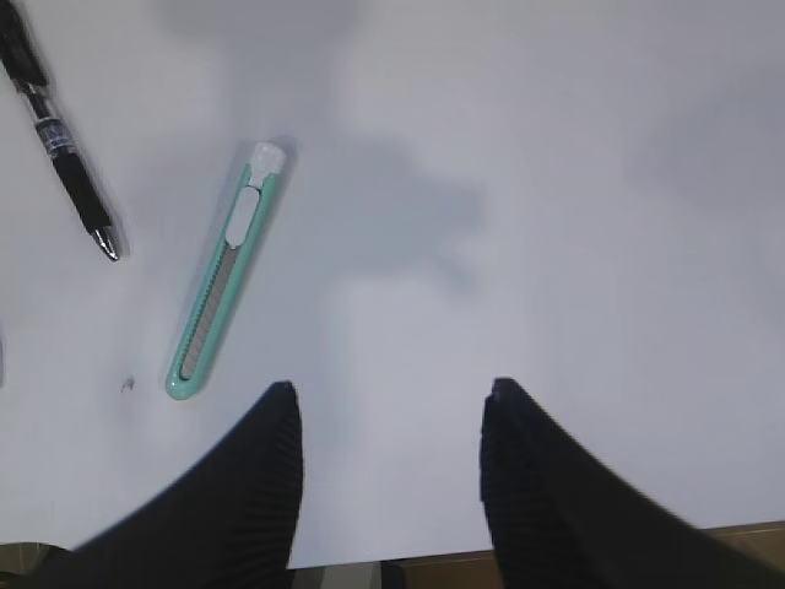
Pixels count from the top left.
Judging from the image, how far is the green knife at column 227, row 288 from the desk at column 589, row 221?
17.6 cm

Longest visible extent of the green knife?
12.8 cm

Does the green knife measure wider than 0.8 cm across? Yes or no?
yes

